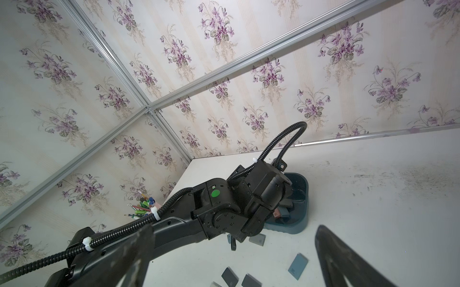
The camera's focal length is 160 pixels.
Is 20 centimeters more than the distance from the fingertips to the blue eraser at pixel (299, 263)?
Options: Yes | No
No
